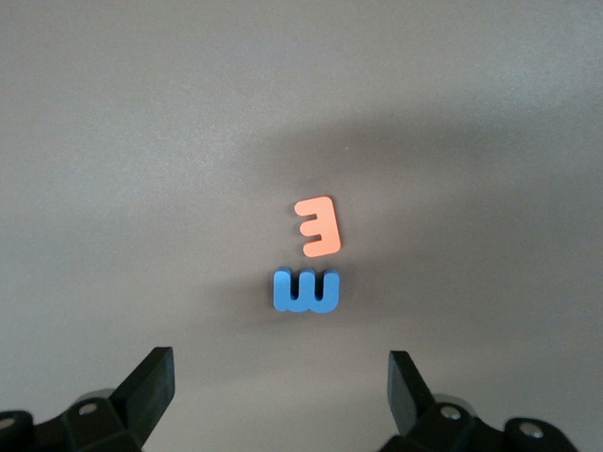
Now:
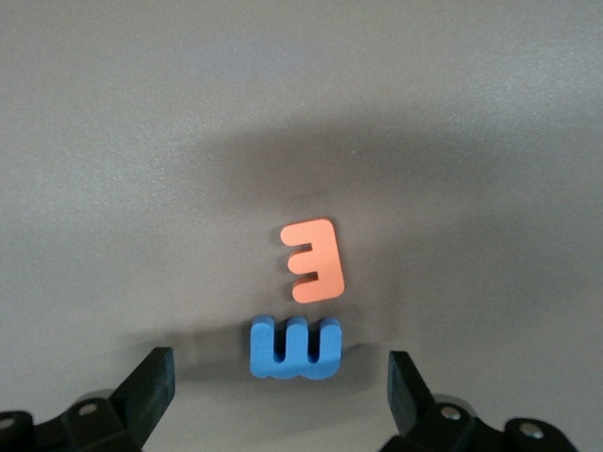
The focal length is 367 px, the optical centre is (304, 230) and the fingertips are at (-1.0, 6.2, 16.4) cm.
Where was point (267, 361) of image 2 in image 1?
[286, 299]
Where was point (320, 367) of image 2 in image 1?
[324, 304]
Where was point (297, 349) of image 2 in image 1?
[307, 291]
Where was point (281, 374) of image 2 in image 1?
[296, 308]
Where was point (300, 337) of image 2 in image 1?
[309, 283]
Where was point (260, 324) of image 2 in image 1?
[280, 273]
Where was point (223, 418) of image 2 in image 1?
[255, 341]
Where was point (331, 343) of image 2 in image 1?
[331, 286]
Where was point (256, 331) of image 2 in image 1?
[278, 278]
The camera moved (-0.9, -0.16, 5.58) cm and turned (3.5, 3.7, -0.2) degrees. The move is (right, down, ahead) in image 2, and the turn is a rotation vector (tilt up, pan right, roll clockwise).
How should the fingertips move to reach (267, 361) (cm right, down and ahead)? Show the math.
Same point in image 1: (286, 299)
Lens distortion: small
Corrected for the turn = (286, 299) rotated by (-3.5, -3.7, 0.2) degrees = (261, 323)
Shift in y = 323 - 361 = -38 px
Pixels from centre = 323 - 230 = 93 px
Depth = (focal length * move down - pixels from centre * move ahead) / shift = (367 * (-0.16) - 93 * 5.58) / (-38) = (-58.72 - 518.94) / (-38) = -577.66 / (-38) = 15.2 cm
Right of the camera = (x - centre x) * depth / focal length = (267 - 304) * 15.2 / 367 = -1.5 cm
Down from the camera = (y - centre y) * depth / focal length = (361 - 230) * 15.2 / 367 = 5.4 cm
Offset = (right, down, depth) - fingertips = (-1.5, 5.4, 15.2) - (-1.0, 6.2, 16.4) = (-0.5, -0.8, -1.2) cm
Between the fingers? yes
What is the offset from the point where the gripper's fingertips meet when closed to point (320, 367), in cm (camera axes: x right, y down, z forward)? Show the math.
Same point in image 1: (324, 304)
Lens distortion: small
Corrected for the turn = (324, 304) rotated by (-3.5, -3.7, 0.2) degrees = (300, 328)
Shift in y = 328 - 367 = -39 px
Pixels from centre = 328 - 230 = 98 px
Depth = (focal length * move down - pixels from centre * move ahead) / shift = (367 * (-0.16) - 98 * 5.58) / (-39) = (-58.72 - 546.84) / (-39) = -605.56 / (-39) = 15.5 cm
Right of the camera = (x - centre x) * depth / focal length = (320 - 304) * 15.5 / 367 = 0.7 cm
Down from the camera = (y - centre y) * depth / focal length = (367 - 230) * 15.5 / 367 = 5.8 cm
Offset = (right, down, depth) - fingertips = (0.7, 5.8, 15.5) - (-1.0, 6.2, 16.4) = (1.7, -0.4, -0.9) cm
Between the fingers? yes
